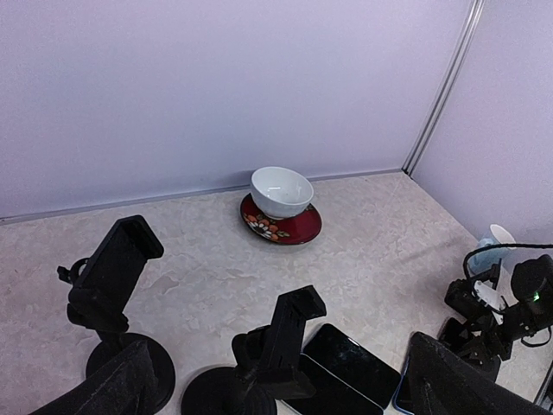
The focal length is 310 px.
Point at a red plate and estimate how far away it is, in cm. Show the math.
Location: (298, 229)
Edge pixels: (241, 215), (320, 228)
Size in pixels = sqrt((320 - 241)^2 + (228 - 215)^2) = 80 px
Physical size ≈ 15.2 cm
Depth = focal length * physical size / size in pixels = 310 * 15.2 / 80 = 58.9 cm
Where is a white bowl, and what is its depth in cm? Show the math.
Location: (295, 194)
Edge pixels: (251, 192), (313, 192)
Size in pixels = 313 - 251 = 62 px
Physical size ≈ 11.7 cm
Depth = focal length * physical size / size in pixels = 310 * 11.7 / 62 = 58.5 cm
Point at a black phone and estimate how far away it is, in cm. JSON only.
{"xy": [339, 354], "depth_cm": 38.7}
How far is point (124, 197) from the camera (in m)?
0.554
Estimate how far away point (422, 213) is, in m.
0.755
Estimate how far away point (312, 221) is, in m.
0.595
